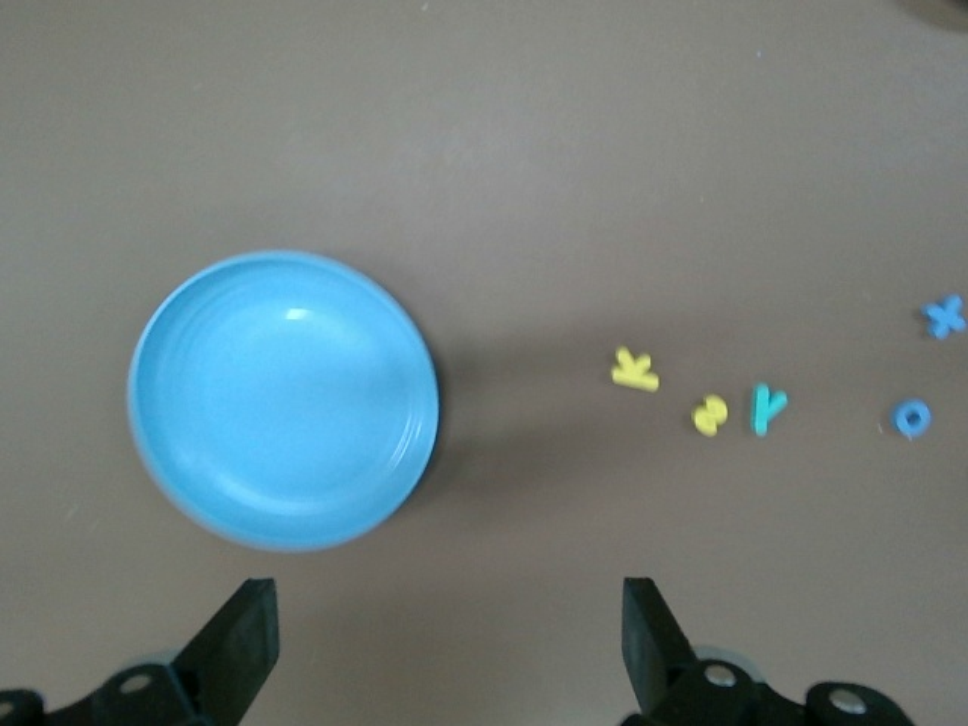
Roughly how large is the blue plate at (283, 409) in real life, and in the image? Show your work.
Physical size ~ 19.7 cm
Opposite edges: (129, 400), (437, 400)
Apparent size = 437 - 129 = 308 px
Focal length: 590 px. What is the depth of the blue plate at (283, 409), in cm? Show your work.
Depth = focal length * physical size / apparent size = 590 * 19.7 / 308 = 37.7 cm
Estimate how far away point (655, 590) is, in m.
0.137
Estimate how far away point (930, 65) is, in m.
0.382
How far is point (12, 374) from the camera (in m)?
0.390
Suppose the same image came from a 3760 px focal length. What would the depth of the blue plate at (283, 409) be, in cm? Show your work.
Depth = focal length * physical size / apparent size = 3760 * 19.7 / 308 = 240.5 cm
